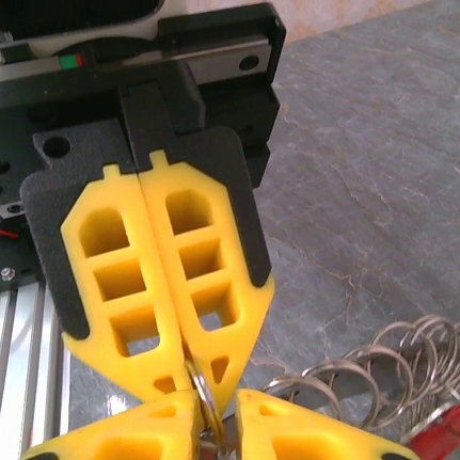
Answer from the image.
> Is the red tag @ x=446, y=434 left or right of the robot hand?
Right, as far as I can tell.
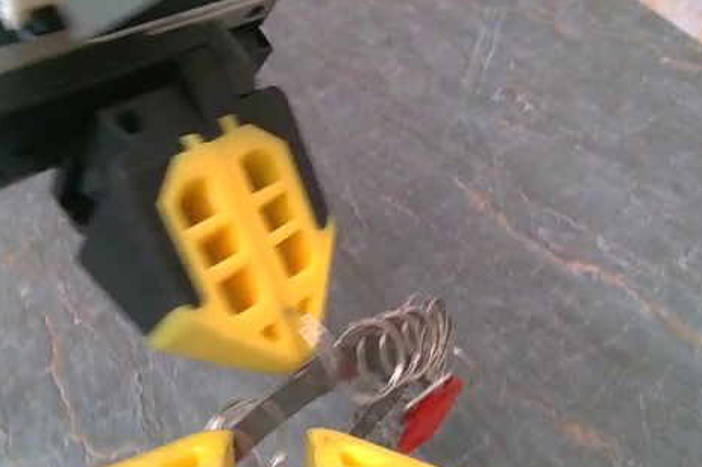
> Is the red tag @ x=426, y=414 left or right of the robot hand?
Right, as far as I can tell.
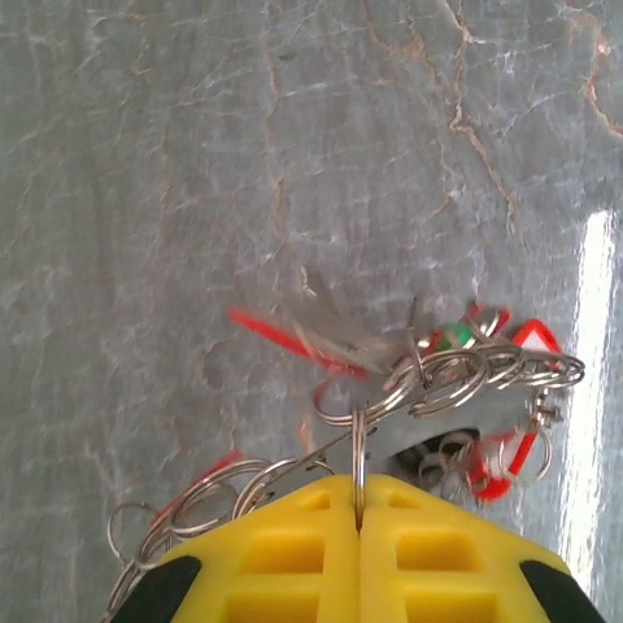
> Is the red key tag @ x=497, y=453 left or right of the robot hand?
Right, as far as I can tell.
